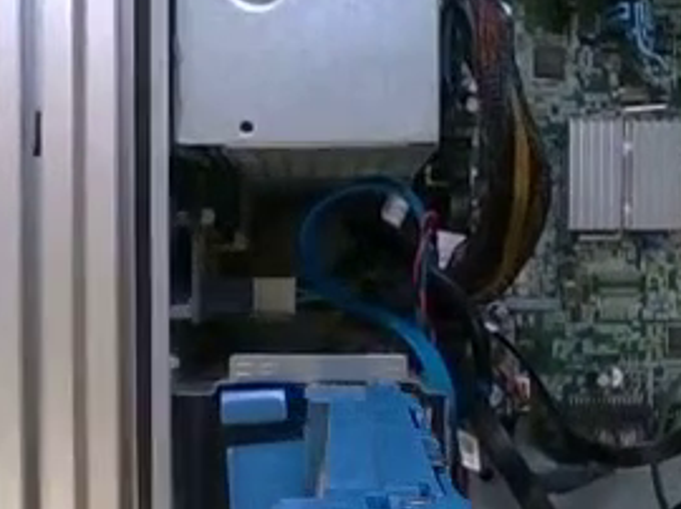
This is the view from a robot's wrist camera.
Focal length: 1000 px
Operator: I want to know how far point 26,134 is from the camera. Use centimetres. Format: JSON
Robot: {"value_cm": 40.7}
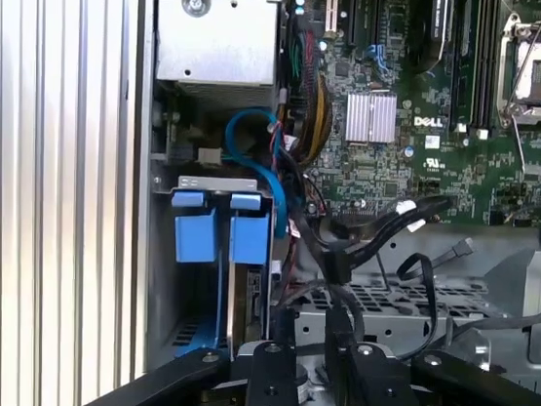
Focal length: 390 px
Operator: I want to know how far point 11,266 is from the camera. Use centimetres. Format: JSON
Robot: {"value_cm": 38.2}
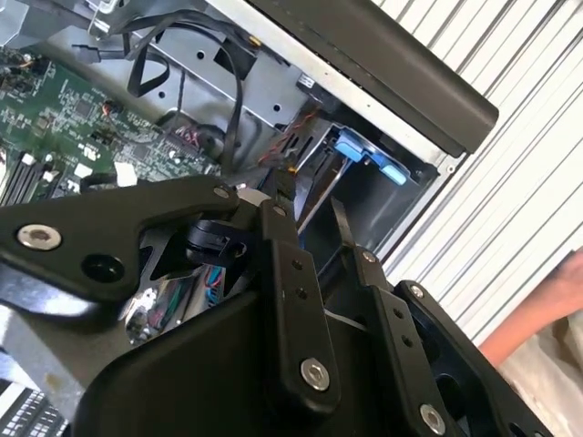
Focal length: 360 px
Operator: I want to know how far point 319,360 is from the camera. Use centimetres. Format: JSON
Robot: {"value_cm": 6.8}
